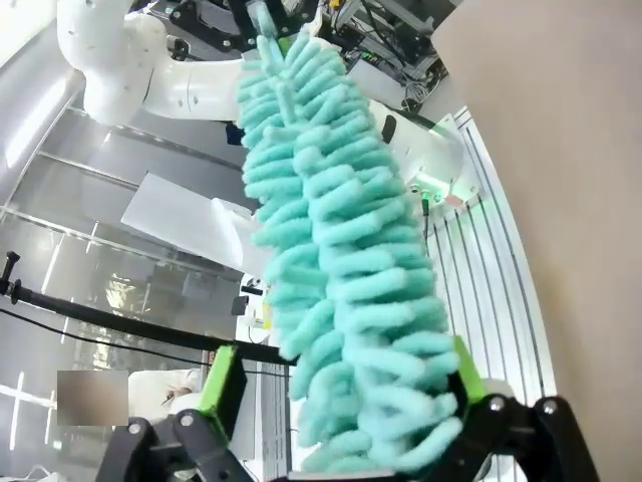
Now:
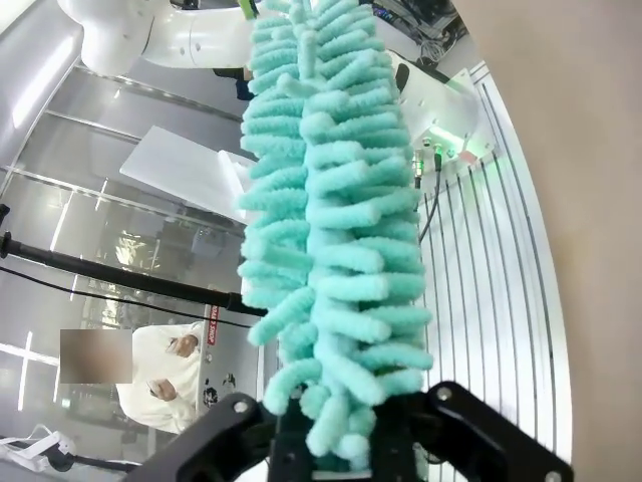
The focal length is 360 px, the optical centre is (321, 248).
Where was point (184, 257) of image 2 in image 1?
[174, 301]
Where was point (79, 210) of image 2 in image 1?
[70, 252]
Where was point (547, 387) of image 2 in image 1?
hidden
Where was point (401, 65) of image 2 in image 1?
[389, 117]
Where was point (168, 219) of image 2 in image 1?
[158, 263]
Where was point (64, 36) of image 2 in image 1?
[57, 77]
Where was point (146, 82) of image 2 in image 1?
[138, 127]
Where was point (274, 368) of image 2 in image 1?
[272, 409]
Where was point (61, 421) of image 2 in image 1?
[53, 462]
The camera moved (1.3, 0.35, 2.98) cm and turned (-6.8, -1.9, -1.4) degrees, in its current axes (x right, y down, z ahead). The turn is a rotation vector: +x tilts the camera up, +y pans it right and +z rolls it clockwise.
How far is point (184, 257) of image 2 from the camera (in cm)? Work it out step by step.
In image 1: (174, 301)
Lens distortion: too large to triangulate
Depth by eye ≈ 306.3 cm
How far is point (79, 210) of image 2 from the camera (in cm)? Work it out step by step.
In image 1: (70, 252)
Lens distortion: too large to triangulate
Depth by eye ≈ 262.0 cm
